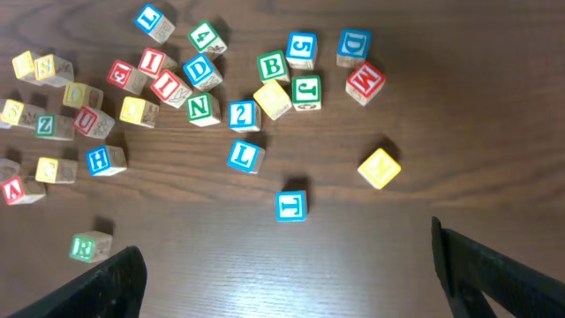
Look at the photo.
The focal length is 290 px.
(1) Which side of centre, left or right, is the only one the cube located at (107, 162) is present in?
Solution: left
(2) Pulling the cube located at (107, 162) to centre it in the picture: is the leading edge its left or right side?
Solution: right
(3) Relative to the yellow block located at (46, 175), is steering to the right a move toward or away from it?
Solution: away from
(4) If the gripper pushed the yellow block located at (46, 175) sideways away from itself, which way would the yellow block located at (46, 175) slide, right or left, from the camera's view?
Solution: left
